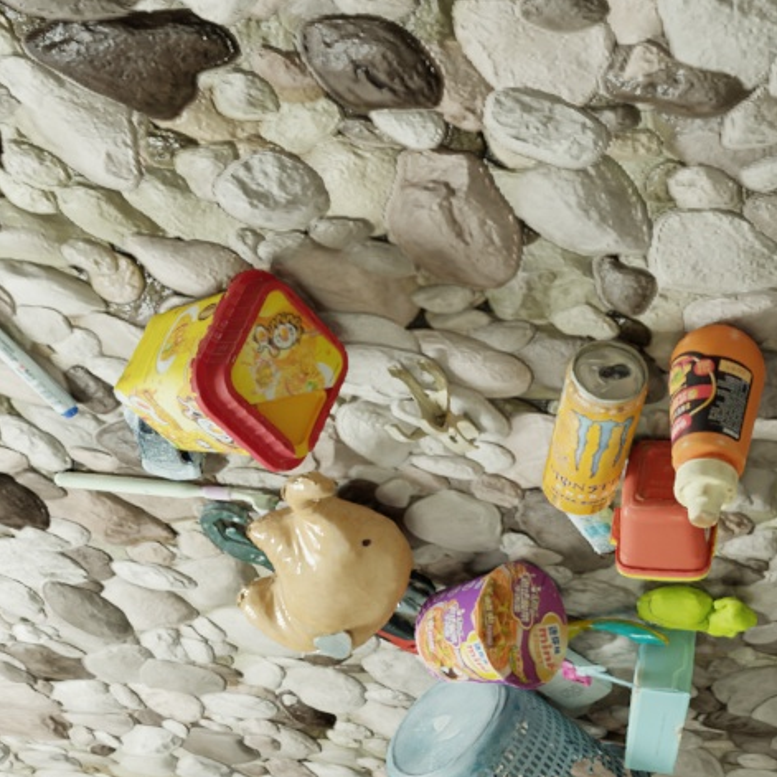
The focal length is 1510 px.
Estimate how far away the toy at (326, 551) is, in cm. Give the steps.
Edges: (249, 525), (389, 618)
Physical size ~ 14.0 cm
Size in pixels = sqrt((389 - 249)**2 + (618 - 525)**2) = 168 px
Depth = focal length * physical size / size in pixels = 1510 * 14.0 / 168 = 125.8 cm
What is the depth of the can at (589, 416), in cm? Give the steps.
Edges: (616, 341), (575, 515)
Physical size ~ 13.0 cm
Size in pixels = sqrt((616 - 575)**2 + (515 - 341)**2) = 179 px
Depth = focal length * physical size / size in pixels = 1510 * 13.0 / 179 = 109.7 cm
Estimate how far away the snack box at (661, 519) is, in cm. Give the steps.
Edges: (664, 439), (664, 582)
Physical size ~ 10.8 cm
Size in pixels = 582 - 439 = 143 px
Depth = focal length * physical size / size in pixels = 1510 * 10.8 / 143 = 114.0 cm
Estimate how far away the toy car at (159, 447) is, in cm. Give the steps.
Edges: (125, 420), (202, 469)
Physical size ~ 7.2 cm
Size in pixels = sqrt((202 - 125)**2 + (469 - 420)**2) = 91 px
Depth = focal length * physical size / size in pixels = 1510 * 7.2 / 91 = 119.5 cm
